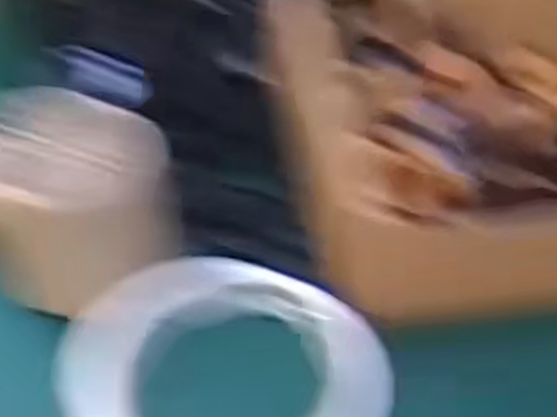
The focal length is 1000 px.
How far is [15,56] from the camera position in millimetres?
499

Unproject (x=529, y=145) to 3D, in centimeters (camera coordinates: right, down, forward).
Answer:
(9.8, -2.4, 39.4)

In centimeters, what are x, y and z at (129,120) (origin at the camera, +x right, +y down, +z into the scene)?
(-5.0, -2.9, 34.7)

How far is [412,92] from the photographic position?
39.4 centimetres

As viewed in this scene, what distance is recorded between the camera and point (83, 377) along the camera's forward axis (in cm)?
32.4

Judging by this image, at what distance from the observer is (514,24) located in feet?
1.530

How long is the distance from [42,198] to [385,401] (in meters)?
0.135

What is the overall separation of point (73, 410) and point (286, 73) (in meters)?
0.156

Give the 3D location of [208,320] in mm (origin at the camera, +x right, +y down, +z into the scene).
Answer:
(-25, 40, 360)

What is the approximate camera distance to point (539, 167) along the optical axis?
1.288ft

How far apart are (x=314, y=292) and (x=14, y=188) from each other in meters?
0.110

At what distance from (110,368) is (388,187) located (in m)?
0.129

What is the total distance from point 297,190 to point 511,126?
0.289 ft

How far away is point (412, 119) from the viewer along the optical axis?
0.390 meters

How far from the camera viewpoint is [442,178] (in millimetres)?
376

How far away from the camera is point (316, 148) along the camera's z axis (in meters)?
0.392

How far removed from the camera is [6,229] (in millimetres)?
353

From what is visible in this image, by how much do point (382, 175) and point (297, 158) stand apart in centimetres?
3.6
